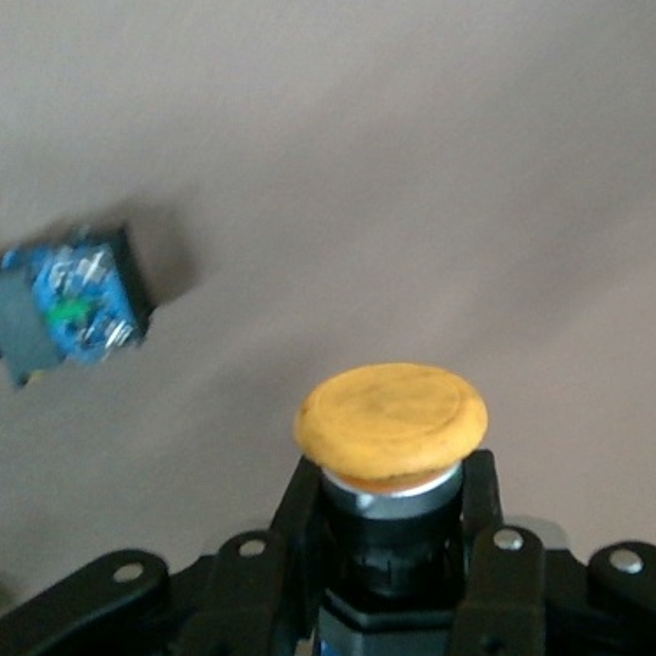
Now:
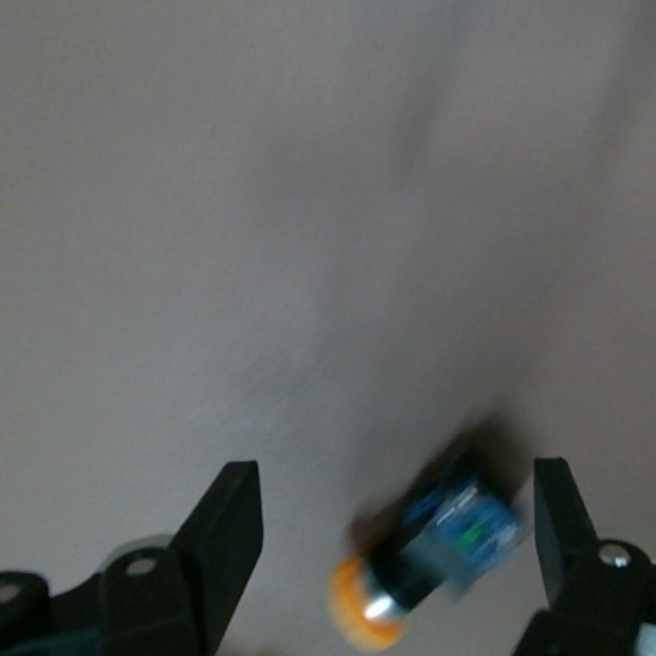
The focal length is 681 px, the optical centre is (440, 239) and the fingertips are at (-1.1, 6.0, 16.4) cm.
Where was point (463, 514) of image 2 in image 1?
[80, 277]
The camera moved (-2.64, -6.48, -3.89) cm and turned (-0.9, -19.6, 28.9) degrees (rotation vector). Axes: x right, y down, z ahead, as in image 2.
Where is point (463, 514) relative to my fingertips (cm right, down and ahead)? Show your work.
Match in image 1: (80, 277)
Lens distortion: small
Corrected for the turn = (80, 277) rotated by (0.9, 19.6, -28.9) degrees = (385, 361)
Disparity in y = 361 - 514 = -153 px
Pixels from centre = 361 - 239 = 122 px
Depth = (focal length * move down - pixels from centre * move ahead) / disparity = (681 * (-6.48) - 122 * (-3.89)) / (-153) = (-4412.88 - (-474.58)) / (-153) = -3938.3 / (-153) = 25.7 cm
Right of the camera = (x - centre x) * depth / focal length = (463 - 440) * 25.7 / 681 = 0.9 cm
Down from the camera = (y - centre y) * depth / focal length = (514 - 239) * 25.7 / 681 = 10.4 cm
Offset = (right, down, depth) - fingertips = (0.9, 10.4, 25.7) - (-1.1, 6.0, 16.4) = (2.0, 4.4, 9.3) cm
Between the fingers? no
